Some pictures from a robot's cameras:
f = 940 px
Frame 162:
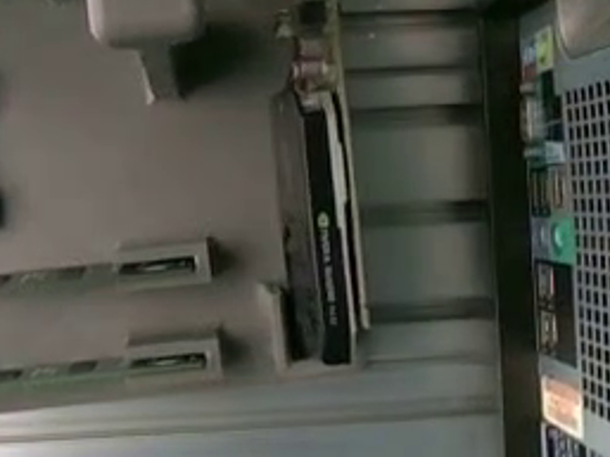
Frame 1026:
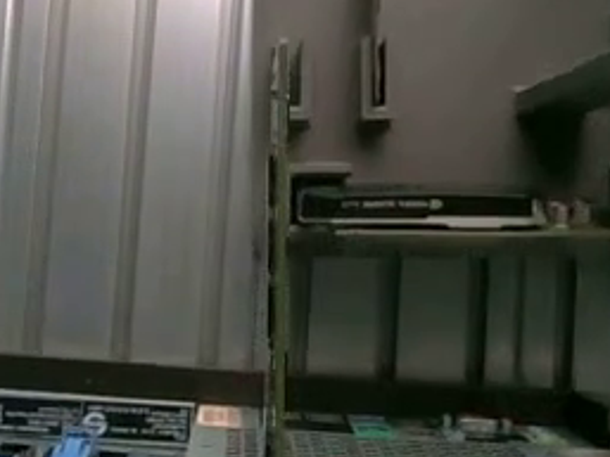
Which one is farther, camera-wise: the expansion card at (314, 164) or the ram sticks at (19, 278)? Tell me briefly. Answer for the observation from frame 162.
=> The ram sticks, by depth.
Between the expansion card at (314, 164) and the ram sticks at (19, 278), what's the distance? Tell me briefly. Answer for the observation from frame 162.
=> About 0.131 m, straight-line.
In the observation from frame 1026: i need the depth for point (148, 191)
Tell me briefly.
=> Approximately 0.417 m.
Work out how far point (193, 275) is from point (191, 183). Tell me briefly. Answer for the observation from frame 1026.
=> Estimated: 0.041 m.
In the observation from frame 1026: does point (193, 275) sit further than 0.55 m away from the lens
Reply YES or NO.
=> NO
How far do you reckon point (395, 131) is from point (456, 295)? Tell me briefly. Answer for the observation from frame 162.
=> About 0.071 m.
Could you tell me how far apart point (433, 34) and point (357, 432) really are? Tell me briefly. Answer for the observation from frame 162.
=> I get 0.165 m.
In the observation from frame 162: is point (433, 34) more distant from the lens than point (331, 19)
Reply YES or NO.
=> YES
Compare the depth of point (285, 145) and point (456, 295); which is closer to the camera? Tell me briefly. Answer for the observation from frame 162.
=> Point (285, 145) is nearer the lens.
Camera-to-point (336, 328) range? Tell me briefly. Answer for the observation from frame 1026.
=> I'd estimate 0.424 m.
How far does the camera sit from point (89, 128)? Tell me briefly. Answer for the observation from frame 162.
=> About 0.364 m from the camera.
